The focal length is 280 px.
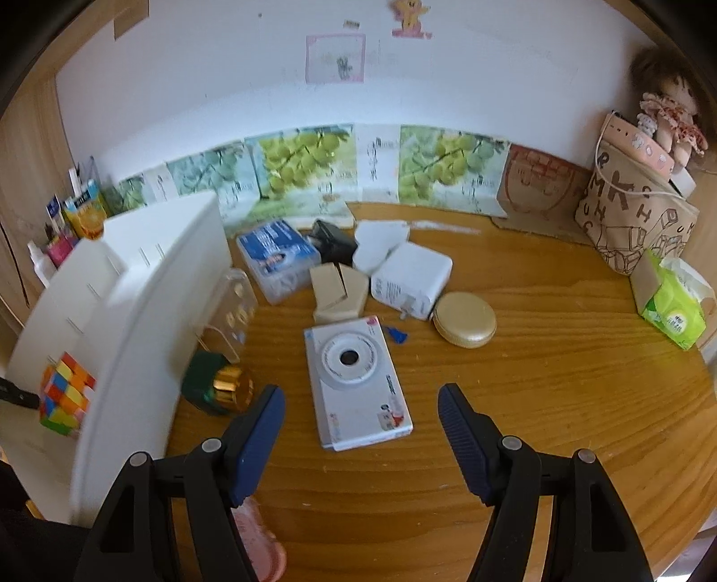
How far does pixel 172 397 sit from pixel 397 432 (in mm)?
164

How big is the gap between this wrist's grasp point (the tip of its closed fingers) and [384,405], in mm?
39

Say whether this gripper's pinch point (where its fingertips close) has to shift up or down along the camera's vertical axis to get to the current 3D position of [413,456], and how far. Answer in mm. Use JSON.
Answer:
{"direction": "down", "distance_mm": 52}

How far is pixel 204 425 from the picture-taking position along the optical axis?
16.9 cm

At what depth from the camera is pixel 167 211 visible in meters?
0.231

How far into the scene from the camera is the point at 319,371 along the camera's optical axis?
6.94 inches

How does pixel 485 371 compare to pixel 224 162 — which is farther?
pixel 224 162

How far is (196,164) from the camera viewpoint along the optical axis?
0.318m

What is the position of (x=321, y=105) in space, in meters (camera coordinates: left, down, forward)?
(0.053, -0.265, 0.272)

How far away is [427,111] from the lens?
27.3 cm

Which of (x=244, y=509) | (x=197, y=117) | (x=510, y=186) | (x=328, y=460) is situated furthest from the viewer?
(x=510, y=186)

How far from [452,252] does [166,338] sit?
279mm

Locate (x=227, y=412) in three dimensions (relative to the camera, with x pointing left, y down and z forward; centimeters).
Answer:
(9.4, 6.7, 16.9)

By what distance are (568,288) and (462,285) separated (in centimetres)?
13.9

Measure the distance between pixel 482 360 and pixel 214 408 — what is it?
0.653 ft

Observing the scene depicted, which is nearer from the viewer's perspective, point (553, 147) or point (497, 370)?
point (497, 370)

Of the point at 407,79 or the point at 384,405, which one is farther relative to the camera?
the point at 407,79

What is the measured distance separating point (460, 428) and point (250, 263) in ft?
0.702

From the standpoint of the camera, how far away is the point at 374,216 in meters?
0.328

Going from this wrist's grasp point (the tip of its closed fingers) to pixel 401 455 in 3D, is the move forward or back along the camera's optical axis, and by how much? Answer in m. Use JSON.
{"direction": "forward", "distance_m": 0.030}

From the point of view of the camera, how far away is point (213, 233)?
221 millimetres

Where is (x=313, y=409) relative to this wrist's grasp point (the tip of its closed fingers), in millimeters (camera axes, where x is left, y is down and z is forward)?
(35, 27, 51)

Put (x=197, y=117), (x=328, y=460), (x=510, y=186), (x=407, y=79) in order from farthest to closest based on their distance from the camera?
1. (x=510, y=186)
2. (x=197, y=117)
3. (x=407, y=79)
4. (x=328, y=460)

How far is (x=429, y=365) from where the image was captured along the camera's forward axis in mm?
199

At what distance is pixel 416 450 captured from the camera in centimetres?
16.1

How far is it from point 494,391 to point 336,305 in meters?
0.135

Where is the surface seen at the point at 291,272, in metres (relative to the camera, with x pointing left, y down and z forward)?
(0.061, -0.037, 0.228)
